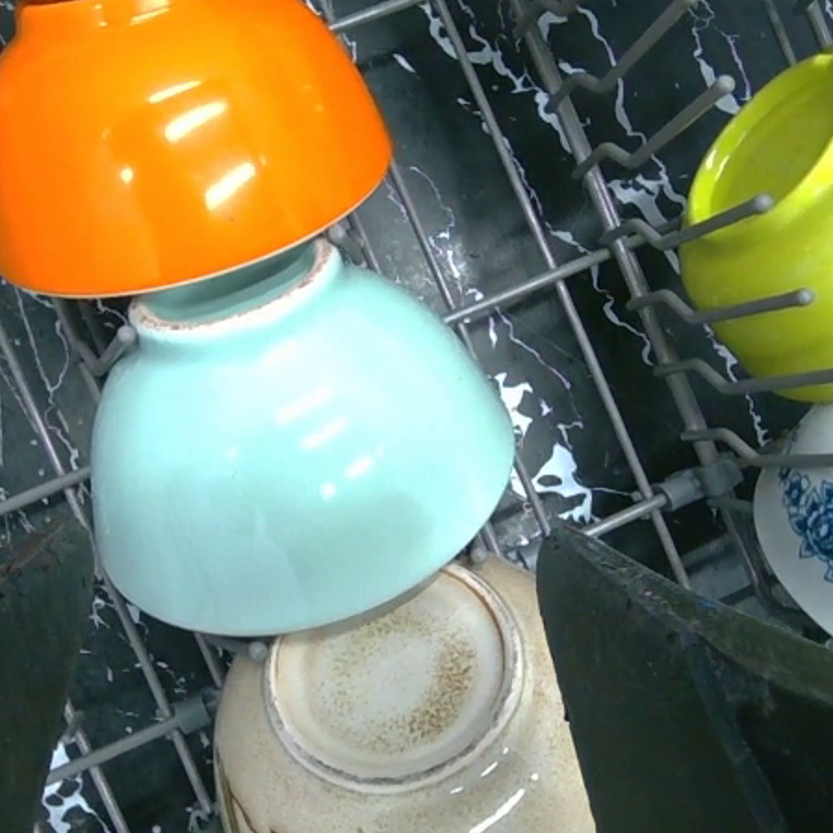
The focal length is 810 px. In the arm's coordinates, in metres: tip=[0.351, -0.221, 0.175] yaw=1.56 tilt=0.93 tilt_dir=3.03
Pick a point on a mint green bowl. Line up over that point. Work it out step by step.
Mint green bowl: pixel (303, 433)
Where the gripper would land: (296, 527)
Error right in the picture: about 0.001 m
Error up in the picture: about 0.020 m
Picture right, in the arm's axes = (cos(yaw), sin(yaw)) = (cos(1.56), sin(1.56)) = (0.011, 1.000)
Picture up, in the arm's axes = (-sin(yaw), cos(yaw)) = (-1.000, 0.011)
Move = error right * picture right + error up * picture up = 0.001 * (0.011, 1.000) + 0.020 * (-1.000, 0.011) = (-0.020, 0.001) m
Target = tip + move = (0.351, -0.221) + (-0.020, 0.001) = (0.331, -0.220) m
Length of the move = sqrt((-0.020)^2 + 0.001^2) = 0.02002 m
Already lined up (within 0.02 m)? 0.02002 >= 0.02, so no
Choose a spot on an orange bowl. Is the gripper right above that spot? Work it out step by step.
Orange bowl: pixel (184, 136)
Where the gripper would land: (296, 527)
Error right in the picture: about -0.026 m
Error up in the picture: about 0.087 m
Picture right, in the arm's axes = (cos(yaw), sin(yaw)) = (cos(1.56), sin(1.56)) = (0.011, 1.000)
Picture up, in the arm's axes = (-sin(yaw), cos(yaw)) = (-1.000, 0.011)
Move = error right * picture right + error up * picture up = -0.026 * (0.011, 1.000) + 0.087 * (-1.000, 0.011) = (-0.087, -0.025) m
Target = tip + move = (0.351, -0.221) + (-0.087, -0.025) = (0.264, -0.246) m
Length of the move = sqrt((-0.087)^2 + (-0.025)^2) = 0.091 m
Lined up (within 0.02 m)? 0.091 >= 0.02, so no
